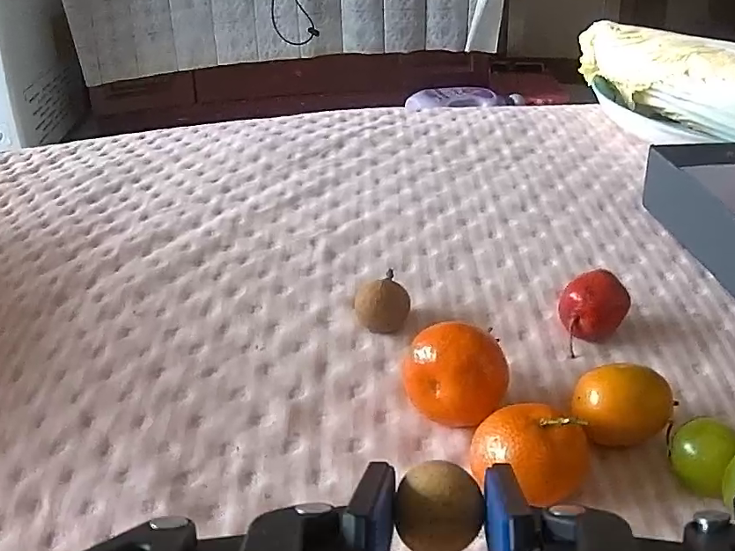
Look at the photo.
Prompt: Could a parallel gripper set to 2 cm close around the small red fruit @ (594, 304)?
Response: No

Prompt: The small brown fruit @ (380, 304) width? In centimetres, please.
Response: The estimated width of the small brown fruit @ (380, 304) is 2.6 cm.

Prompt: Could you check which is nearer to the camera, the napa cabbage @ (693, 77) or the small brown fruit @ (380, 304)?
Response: Between the napa cabbage @ (693, 77) and the small brown fruit @ (380, 304), the one closer to the camera is the small brown fruit.

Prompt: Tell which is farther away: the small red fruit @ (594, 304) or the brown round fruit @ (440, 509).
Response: Between the small red fruit @ (594, 304) and the brown round fruit @ (440, 509), the more distant from the lens is the small red fruit.

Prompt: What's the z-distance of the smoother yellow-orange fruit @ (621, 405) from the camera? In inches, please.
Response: Seen from the camera, the smoother yellow-orange fruit @ (621, 405) lies at a depth of 9.2 in.

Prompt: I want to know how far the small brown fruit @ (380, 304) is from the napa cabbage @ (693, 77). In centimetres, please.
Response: Measured in 3D, the distance from the small brown fruit @ (380, 304) to the napa cabbage @ (693, 77) is 34.7 cm.

